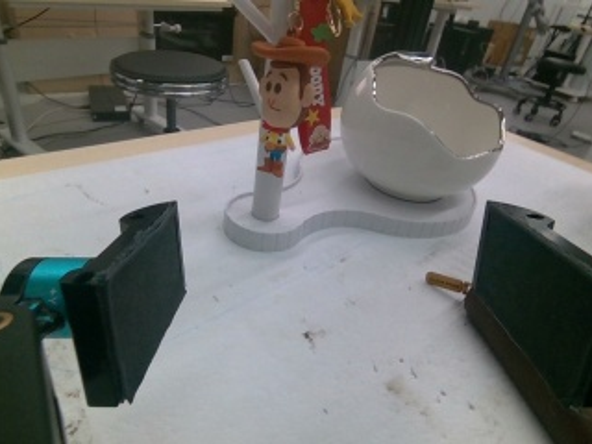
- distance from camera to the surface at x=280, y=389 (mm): 193
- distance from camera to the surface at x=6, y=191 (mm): 294
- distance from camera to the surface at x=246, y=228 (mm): 275
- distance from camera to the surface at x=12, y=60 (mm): 1434
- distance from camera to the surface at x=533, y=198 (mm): 433
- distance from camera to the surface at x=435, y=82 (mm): 363
